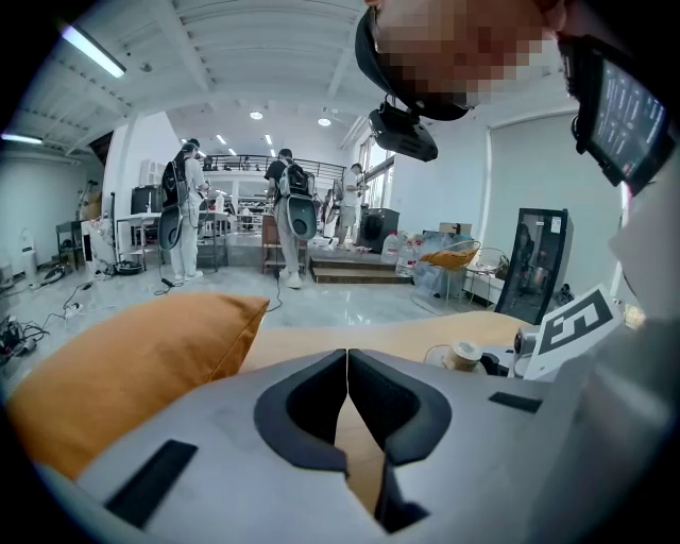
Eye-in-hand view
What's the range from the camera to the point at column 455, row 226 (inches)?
about 75.0 in
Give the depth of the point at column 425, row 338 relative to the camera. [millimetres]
about 257 mm
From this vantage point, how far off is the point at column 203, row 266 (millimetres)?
about 1760 mm
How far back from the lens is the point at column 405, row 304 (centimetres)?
about 148.5 cm
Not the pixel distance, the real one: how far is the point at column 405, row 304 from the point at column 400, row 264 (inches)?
about 34.0 in
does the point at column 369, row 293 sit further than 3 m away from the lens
no
